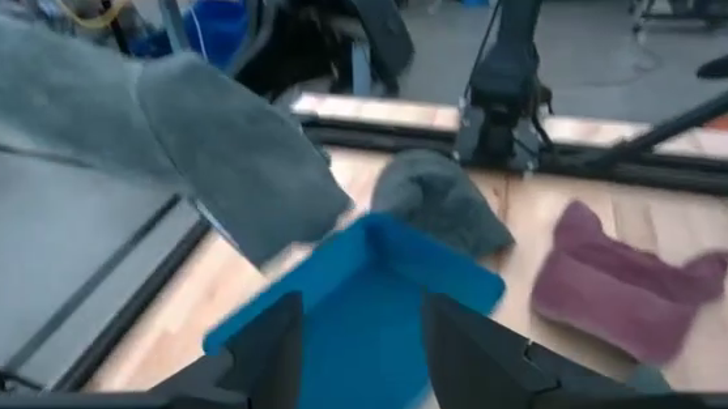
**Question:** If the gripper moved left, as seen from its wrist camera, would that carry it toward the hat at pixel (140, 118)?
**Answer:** Yes

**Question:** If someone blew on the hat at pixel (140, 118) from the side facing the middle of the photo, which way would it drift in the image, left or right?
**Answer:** Left

